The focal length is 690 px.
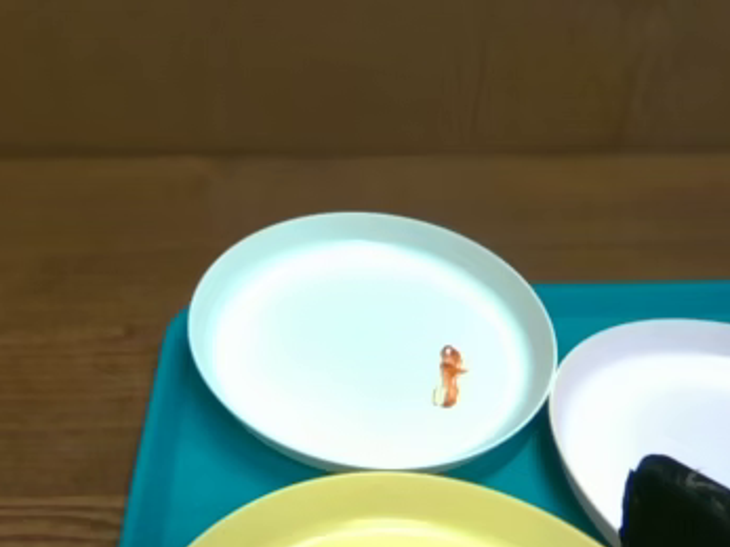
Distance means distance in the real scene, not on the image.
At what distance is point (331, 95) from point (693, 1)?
311 mm

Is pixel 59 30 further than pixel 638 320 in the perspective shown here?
Yes

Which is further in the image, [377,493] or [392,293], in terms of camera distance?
[392,293]

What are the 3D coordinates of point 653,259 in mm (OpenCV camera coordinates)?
(194, -10, 485)

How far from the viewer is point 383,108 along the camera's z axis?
0.598m

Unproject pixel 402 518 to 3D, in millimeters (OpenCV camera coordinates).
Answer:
(14, 97, 277)

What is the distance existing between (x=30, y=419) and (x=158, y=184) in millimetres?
265

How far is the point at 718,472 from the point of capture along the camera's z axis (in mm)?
324

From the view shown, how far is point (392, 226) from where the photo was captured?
42.1 cm

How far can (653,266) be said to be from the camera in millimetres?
480

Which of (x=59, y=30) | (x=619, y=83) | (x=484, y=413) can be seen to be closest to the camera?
(x=484, y=413)

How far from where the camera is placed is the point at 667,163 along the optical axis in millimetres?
629

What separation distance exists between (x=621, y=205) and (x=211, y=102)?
345 mm

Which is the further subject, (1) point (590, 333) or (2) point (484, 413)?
(1) point (590, 333)

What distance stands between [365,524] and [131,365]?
0.162 meters

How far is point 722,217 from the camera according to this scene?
54.6cm

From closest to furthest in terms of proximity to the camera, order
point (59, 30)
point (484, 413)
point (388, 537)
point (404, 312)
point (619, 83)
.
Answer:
point (388, 537) < point (484, 413) < point (404, 312) < point (59, 30) < point (619, 83)

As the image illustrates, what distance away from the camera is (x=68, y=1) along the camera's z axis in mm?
513

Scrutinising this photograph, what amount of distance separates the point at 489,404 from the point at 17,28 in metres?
0.465

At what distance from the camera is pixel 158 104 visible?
1.866 ft

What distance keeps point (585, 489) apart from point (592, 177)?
0.360m

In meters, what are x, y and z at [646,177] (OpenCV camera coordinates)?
(0.236, -0.082, 0.600)

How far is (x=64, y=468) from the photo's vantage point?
0.302m
